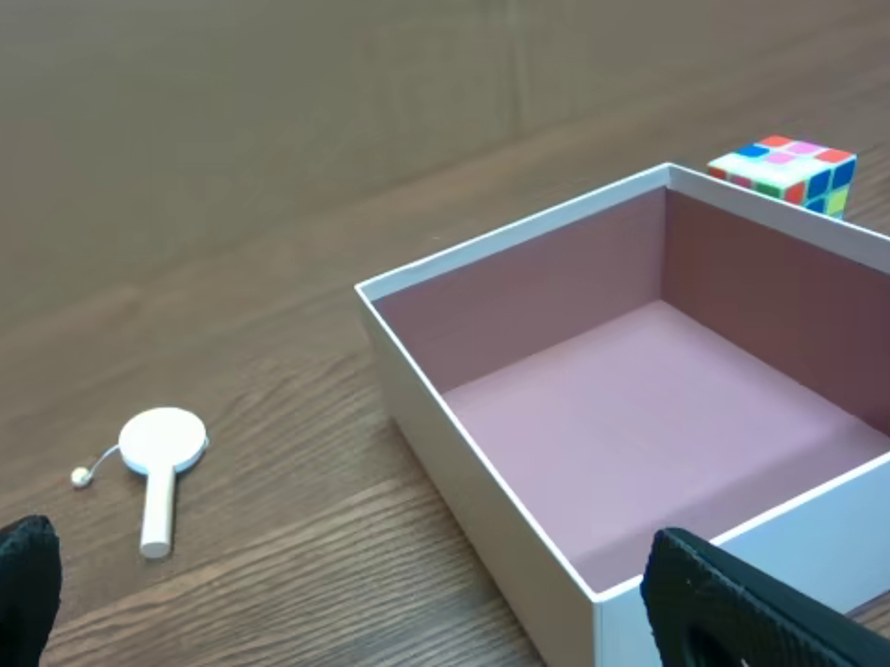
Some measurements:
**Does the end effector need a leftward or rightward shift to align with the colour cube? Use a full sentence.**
With respect to the fingers, the colour cube is located on the right.

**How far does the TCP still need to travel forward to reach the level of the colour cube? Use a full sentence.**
The fingertips would draw level with the colour cube after a forward move of 11.4 inches.

